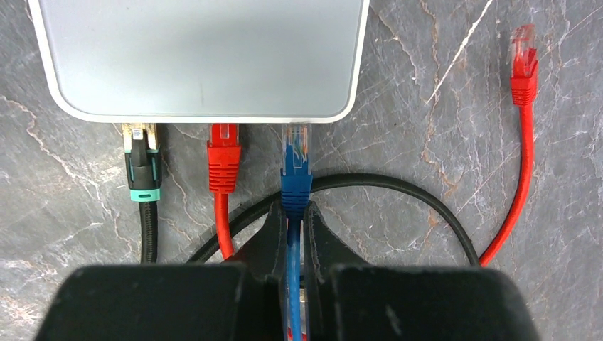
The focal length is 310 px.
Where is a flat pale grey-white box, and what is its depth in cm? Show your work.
Pixel: (199, 57)
Endpoints: (43, 61), (360, 61)
Size in pixels = 360 - 43 = 317 px
True size: about 10.1 cm
Depth = focal length * true size / size in pixels = 310 * 10.1 / 317 = 9.9 cm
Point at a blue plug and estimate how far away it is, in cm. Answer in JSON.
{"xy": [296, 170], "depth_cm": 12.7}
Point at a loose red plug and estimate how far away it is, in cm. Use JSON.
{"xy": [524, 60], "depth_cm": 16.0}
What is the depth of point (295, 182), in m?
0.129
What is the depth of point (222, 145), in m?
0.130
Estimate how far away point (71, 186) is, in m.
0.127
